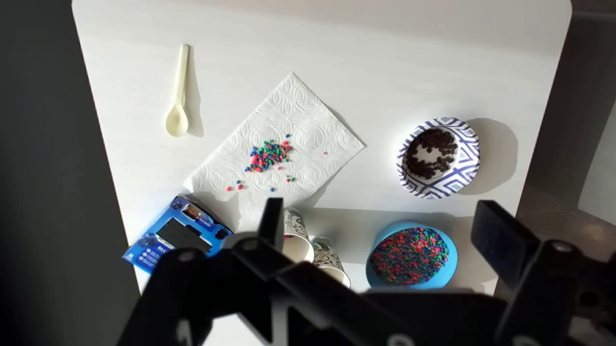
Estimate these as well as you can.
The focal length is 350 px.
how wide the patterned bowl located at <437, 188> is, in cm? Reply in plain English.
The physical width of the patterned bowl located at <437, 188> comes out to 15.0cm.

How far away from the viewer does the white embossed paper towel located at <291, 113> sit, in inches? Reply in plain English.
The camera is separated from the white embossed paper towel located at <291, 113> by 23.4in.

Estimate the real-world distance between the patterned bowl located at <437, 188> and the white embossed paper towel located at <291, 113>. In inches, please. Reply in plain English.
The 3D distance between the patterned bowl located at <437, 188> and the white embossed paper towel located at <291, 113> comes to 11.7in.

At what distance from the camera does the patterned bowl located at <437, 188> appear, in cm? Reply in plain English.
The patterned bowl located at <437, 188> appears at a camera distance of 64.6cm.

